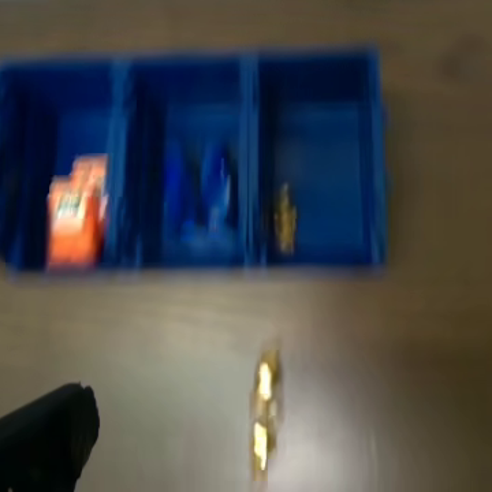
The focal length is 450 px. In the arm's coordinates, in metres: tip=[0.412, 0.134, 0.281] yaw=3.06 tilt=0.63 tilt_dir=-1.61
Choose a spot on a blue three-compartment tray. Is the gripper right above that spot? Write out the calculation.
Blue three-compartment tray: at (376, 163)
Spot straight below the gripper: (319, 332)
Offset right in the picture ≈ 0.040 m
Offset up in the picture ≈ 0.127 m
Picture right, in the arm's axes = (cos(yaw), sin(yaw)) = (cos(3.06), sin(3.06)) = (-0.997, 0.082)
Picture up, in the arm's axes = (-sin(yaw), cos(yaw)) = (-0.082, -0.997)
Move = offset right · picture right + offset up · picture up = 0.040 · (-0.997, 0.082) + 0.127 · (-0.082, -0.997) = (-0.050, -0.123) m
New position = tip + move = (0.412, 0.134) + (-0.050, -0.123) = (0.362, 0.011) m
Distance to move = √((-0.050)² + (-0.123)²) = 0.133 m
Lined up (within 0.02 m)? 0.133 ≥ 0.02, so no
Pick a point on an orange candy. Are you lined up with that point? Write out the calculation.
Orange candy: at (77, 224)
Spot straight below the gripper: (319, 332)
Offset right in the picture ≈ -0.197 m
Offset up in the picture ≈ 0.081 m
Picture right, in the arm's axes = (cos(yaw), sin(yaw)) = (cos(3.06), sin(3.06)) = (-0.997, 0.082)
Picture up, in the arm's axes = (-sin(yaw), cos(yaw)) = (-0.082, -0.997)
Move = offset right · picture right + offset up · picture up = -0.197 · (-0.997, 0.082) + 0.081 · (-0.082, -0.997) = (0.190, -0.097) m
New position = tip + move = (0.412, 0.134) + (0.190, -0.097) = (0.602, 0.037) m
Distance to move = √(0.190² + (-0.097)²) = 0.213 m
Lined up (within 0.02 m)? 0.213 ≥ 0.02, so no
